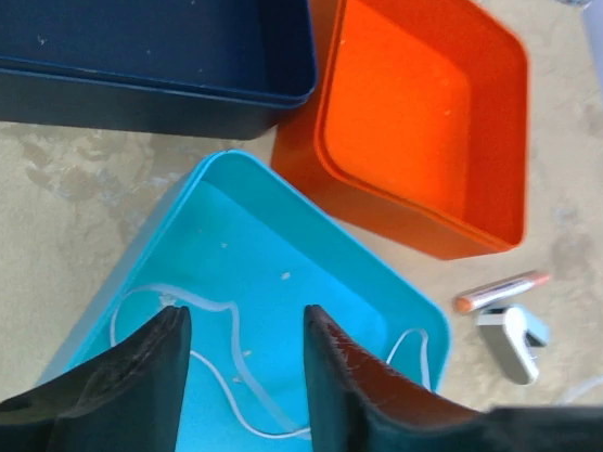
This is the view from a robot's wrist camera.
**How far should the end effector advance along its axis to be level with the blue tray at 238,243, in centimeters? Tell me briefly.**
10.7cm in the pointing direction.

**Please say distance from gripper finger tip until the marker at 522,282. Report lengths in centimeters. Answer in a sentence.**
Distance is 34.6cm.

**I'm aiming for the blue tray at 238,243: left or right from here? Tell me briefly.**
Easy: left.

